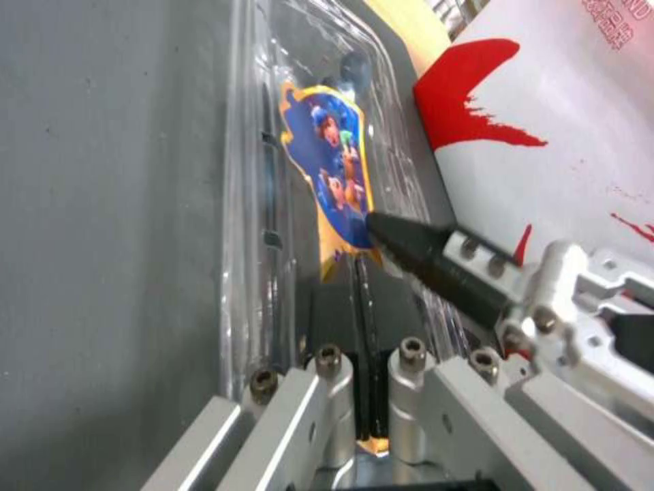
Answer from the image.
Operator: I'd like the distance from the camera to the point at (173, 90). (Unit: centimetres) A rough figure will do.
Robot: 13 cm.
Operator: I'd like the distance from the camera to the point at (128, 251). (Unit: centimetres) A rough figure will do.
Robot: 10 cm.
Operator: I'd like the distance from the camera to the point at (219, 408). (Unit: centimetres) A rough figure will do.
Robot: 8 cm.
